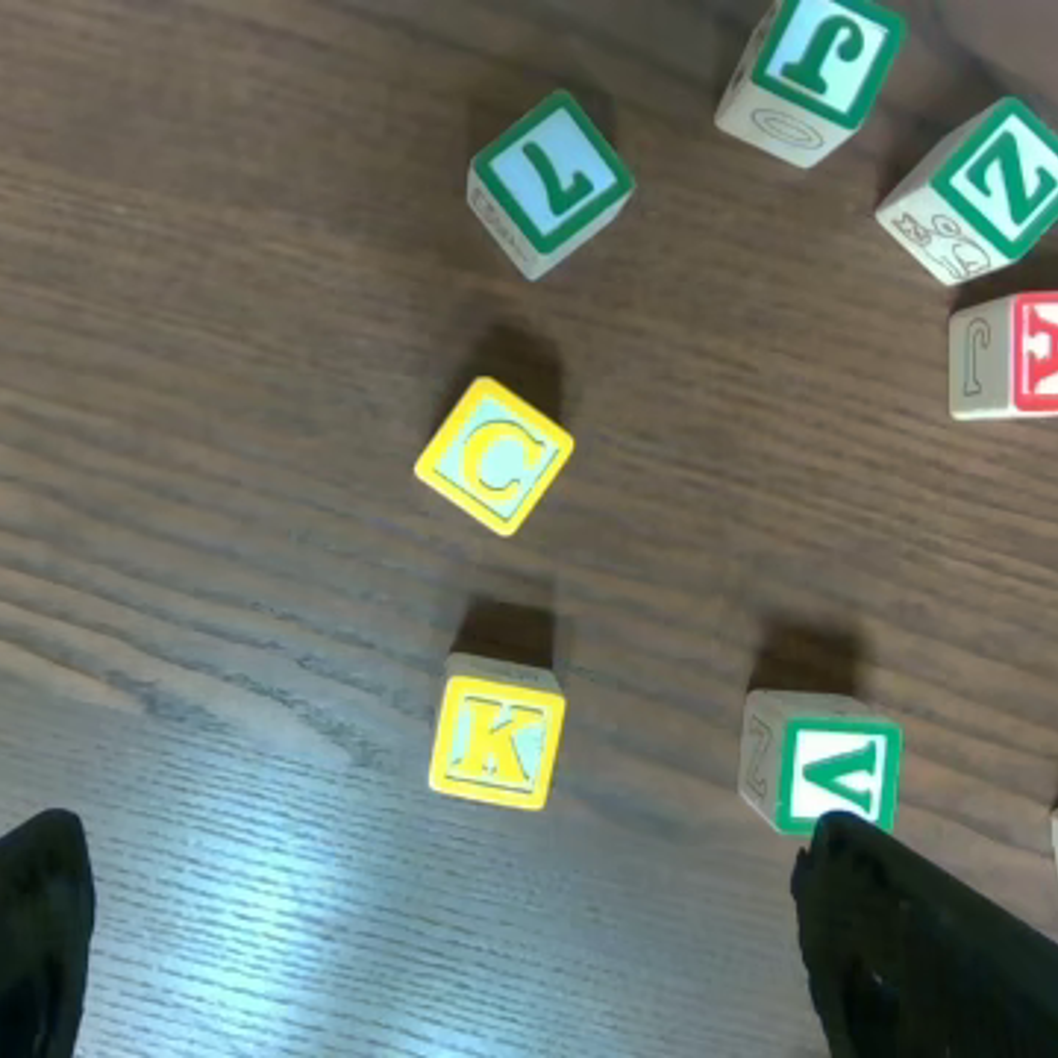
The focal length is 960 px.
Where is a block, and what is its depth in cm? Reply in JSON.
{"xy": [1000, 177], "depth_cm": 23.0}
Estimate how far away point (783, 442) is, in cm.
26.4
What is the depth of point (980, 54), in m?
0.258
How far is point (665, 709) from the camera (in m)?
0.269
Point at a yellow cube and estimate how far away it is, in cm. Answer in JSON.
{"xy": [492, 459], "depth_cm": 23.4}
